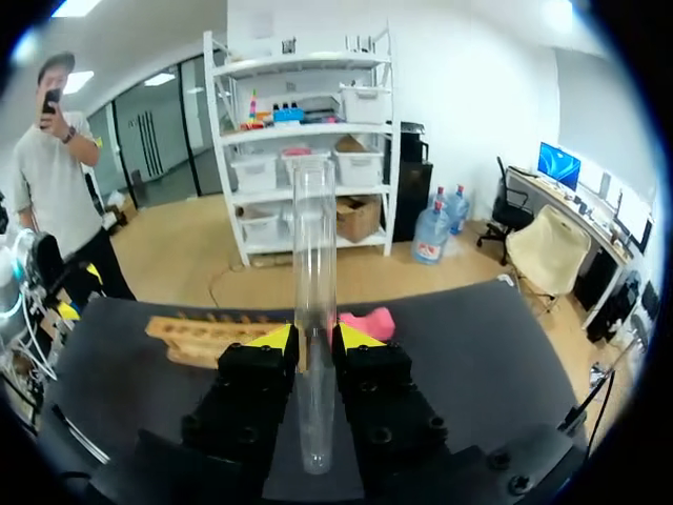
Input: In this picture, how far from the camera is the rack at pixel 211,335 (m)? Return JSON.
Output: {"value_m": 0.258}
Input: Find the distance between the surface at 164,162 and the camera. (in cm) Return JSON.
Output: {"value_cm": 278.8}
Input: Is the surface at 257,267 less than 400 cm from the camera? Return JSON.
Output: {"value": true}
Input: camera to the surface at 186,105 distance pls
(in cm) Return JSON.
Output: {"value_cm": 234.0}
